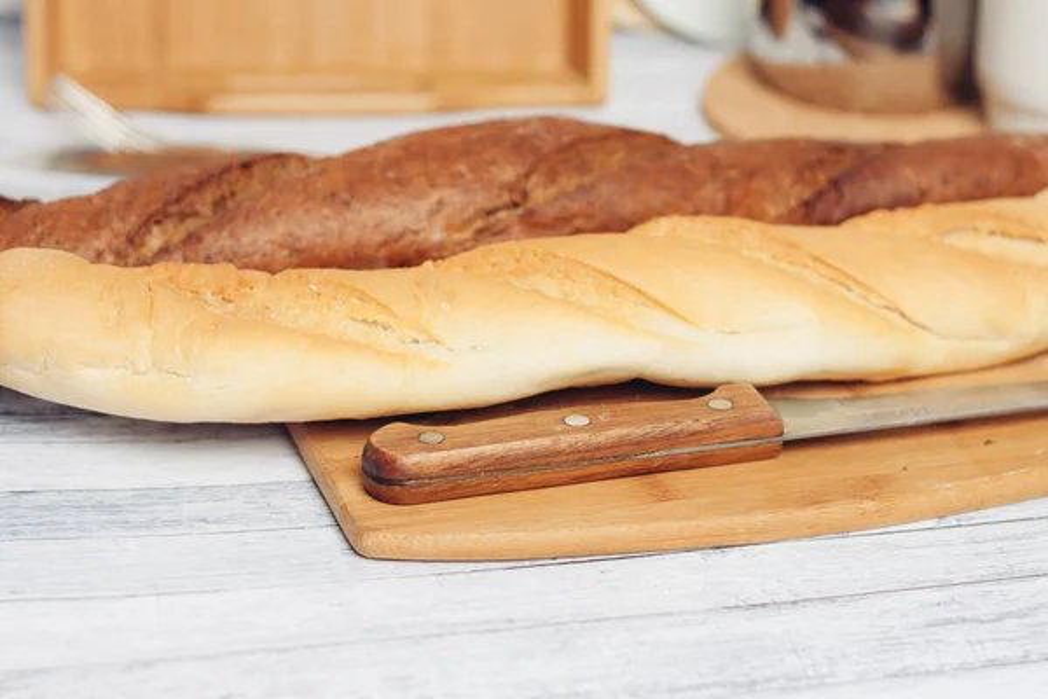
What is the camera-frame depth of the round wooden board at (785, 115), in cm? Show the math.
Edge pixels: (701, 111), (982, 115)
Physical span across the view ≈ 11.3 cm
Span in pixels = √((982 − 701)² + (115 − 111)²) = 281 px
Focal length ≈ 2580 px
Distance from the camera = focal length × physical span / span in pixels = 2580 × 11.3 / 281 = 103.8 cm
